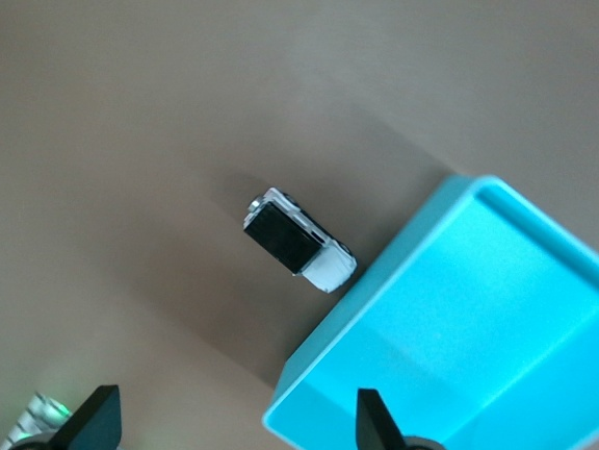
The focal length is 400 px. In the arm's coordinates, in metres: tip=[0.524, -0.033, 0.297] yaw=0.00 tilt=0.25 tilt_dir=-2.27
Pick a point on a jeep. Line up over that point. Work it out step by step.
Jeep: pixel (301, 241)
Spot straight below the gripper: (295, 237)
Offset right in the image ≈ 0.005 m
Offset up in the image ≈ -0.004 m
Image right, in the arm's axes = (cos(yaw), sin(yaw)) = (cos(0.00), sin(0.00)) = (1.000, 0.000)
Image up, in the arm's axes = (-sin(yaw), cos(yaw)) = (0.000, 1.000)
Move = offset right × image right + offset up × image up = 0.005 × (1.000, 0.000) + (-0.004) × (0.000, 1.000) = (0.005, -0.004) m
Target = tip + move = (0.524, -0.033) + (0.005, -0.004) = (0.529, -0.037) m
Distance to move = √(0.005² + (-0.004)²) = 0.006 m
Lined up before moving (within 0.02 m)? 0.006 < 0.02, so yes
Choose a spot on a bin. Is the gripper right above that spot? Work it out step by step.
Bin: pixel (473, 334)
Spot straight below the gripper: (295, 237)
Offset right in the image ≈ 0.201 m
Offset up in the image ≈ -0.123 m
Image right, in the arm's axes = (cos(yaw), sin(yaw)) = (cos(0.00), sin(0.00)) = (1.000, 0.000)
Image up, in the arm's axes = (-sin(yaw), cos(yaw)) = (0.000, 1.000)
Move = offset right × image right + offset up × image up = 0.201 × (1.000, 0.000) + (-0.123) × (0.000, 1.000) = (0.201, -0.123) m
Target = tip + move = (0.524, -0.033) + (0.201, -0.123) = (0.725, -0.156) m
Distance to move = √(0.201² + (-0.123)²) = 0.236 m
Lined up (within 0.02 m)? 0.236 ≥ 0.02, so no
